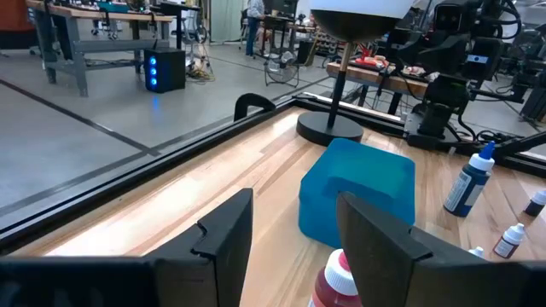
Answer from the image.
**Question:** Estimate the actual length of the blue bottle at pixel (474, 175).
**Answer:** 4.7 inches

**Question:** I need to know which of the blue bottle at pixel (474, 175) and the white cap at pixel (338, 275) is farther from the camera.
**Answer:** the blue bottle

